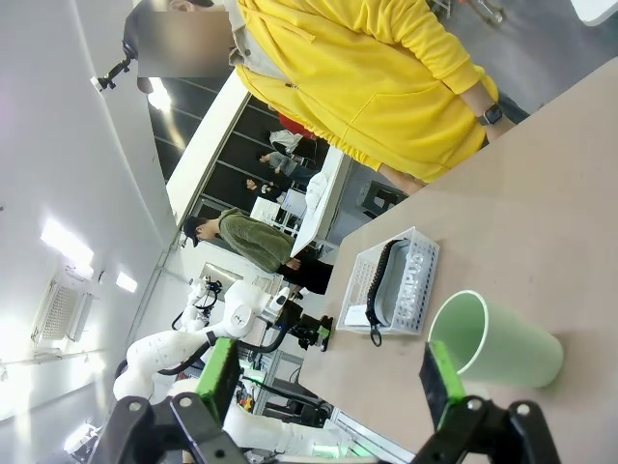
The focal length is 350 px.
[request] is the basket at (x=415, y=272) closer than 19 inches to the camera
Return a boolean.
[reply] False
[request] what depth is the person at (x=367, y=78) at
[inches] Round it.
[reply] It's about 27 inches away.
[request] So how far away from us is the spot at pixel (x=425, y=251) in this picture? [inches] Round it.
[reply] Maybe 26 inches.
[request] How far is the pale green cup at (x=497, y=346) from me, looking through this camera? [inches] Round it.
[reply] About 11 inches.
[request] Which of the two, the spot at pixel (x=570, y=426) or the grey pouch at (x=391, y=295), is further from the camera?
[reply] Probably the grey pouch at (x=391, y=295).
